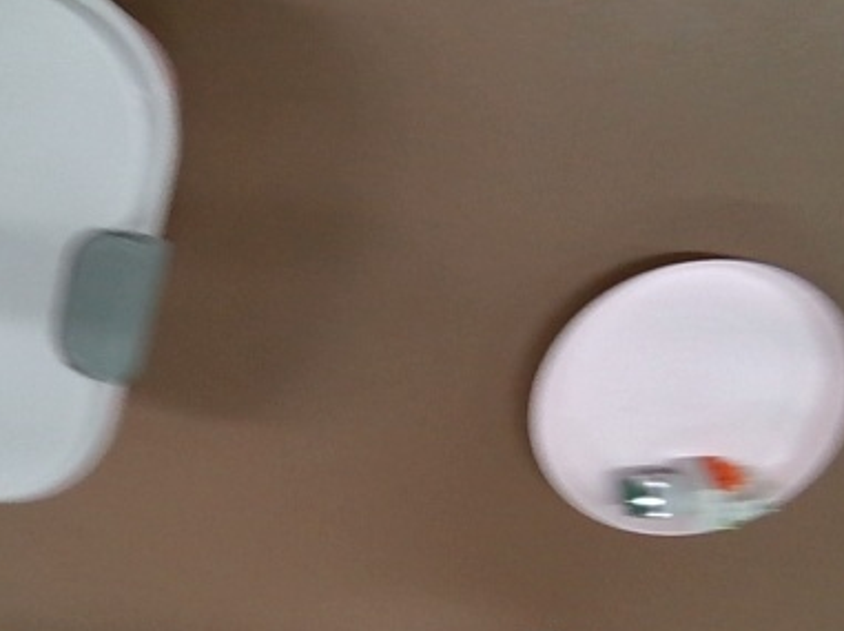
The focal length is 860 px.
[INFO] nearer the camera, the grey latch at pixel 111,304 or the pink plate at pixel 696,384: the grey latch
